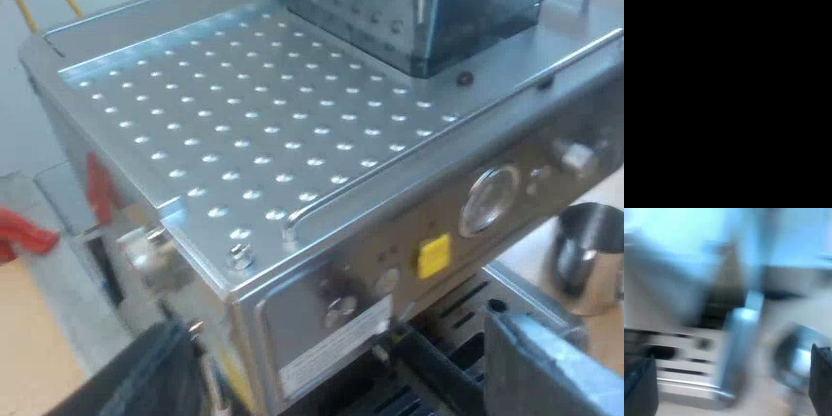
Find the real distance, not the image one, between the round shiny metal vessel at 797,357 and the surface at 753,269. 13.0 cm
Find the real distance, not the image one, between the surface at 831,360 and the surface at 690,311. 31.0 cm
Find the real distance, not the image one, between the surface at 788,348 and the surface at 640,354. 20.4 cm
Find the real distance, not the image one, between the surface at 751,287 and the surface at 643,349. 17.1 cm
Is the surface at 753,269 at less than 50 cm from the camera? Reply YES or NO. YES
